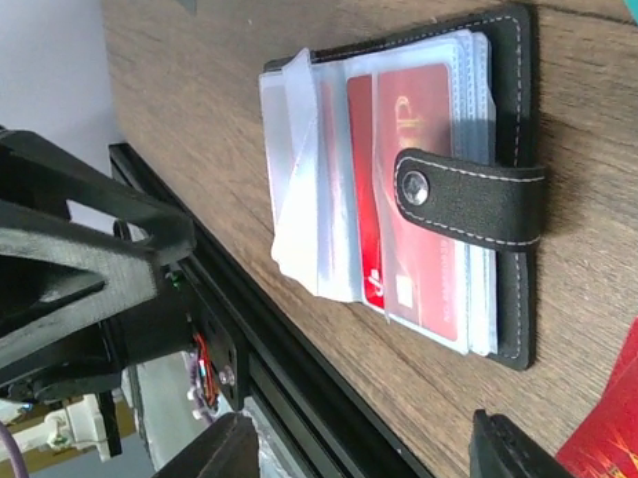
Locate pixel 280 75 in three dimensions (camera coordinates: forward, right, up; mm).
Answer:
(226, -16, 68)

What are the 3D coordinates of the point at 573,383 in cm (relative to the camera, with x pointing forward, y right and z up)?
(14.8, 7.3, -4.1)

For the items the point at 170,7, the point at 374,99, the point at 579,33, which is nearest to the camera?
the point at 579,33

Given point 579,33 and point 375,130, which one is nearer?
point 579,33

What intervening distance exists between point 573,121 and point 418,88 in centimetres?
4.8

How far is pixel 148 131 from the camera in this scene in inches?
19.53

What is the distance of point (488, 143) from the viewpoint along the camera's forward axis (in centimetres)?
14.7

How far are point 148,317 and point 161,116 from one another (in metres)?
0.162

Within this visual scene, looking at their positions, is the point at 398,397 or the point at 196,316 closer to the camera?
the point at 398,397

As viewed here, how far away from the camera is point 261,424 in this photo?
1.237 ft

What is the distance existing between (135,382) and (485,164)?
87.1cm

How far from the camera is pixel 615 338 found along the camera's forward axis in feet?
0.439

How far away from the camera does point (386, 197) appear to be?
186 millimetres

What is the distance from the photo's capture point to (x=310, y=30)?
23.1cm

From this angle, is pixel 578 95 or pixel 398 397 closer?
pixel 578 95

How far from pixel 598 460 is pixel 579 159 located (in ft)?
0.275

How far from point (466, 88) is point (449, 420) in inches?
4.86

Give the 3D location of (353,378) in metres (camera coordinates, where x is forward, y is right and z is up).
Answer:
(0.260, 0.017, -0.068)

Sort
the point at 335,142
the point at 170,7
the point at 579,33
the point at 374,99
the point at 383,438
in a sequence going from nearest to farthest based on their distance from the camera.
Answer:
the point at 579,33
the point at 374,99
the point at 335,142
the point at 383,438
the point at 170,7

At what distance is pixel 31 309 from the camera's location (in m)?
0.181

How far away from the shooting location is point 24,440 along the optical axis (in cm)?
131.9

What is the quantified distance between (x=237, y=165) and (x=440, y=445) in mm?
200

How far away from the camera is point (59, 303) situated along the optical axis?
17.6 cm
